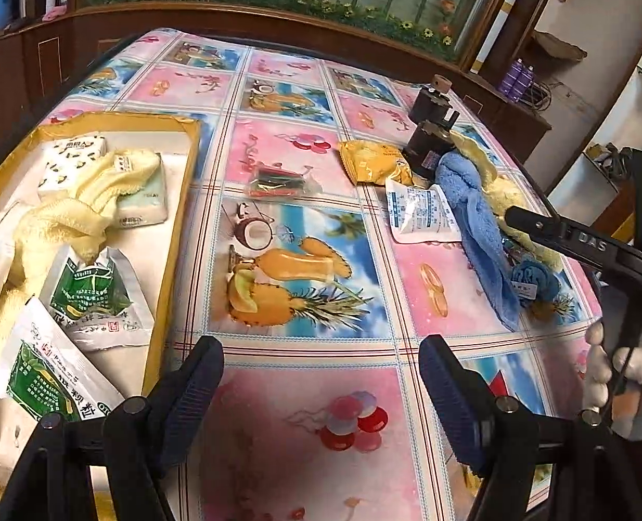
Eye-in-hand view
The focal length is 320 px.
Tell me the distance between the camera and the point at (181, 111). I'd say 327 mm.
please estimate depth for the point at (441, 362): 93 mm.
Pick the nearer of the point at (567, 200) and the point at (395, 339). Going with the point at (395, 339).
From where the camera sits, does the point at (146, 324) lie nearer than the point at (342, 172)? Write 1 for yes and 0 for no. 1
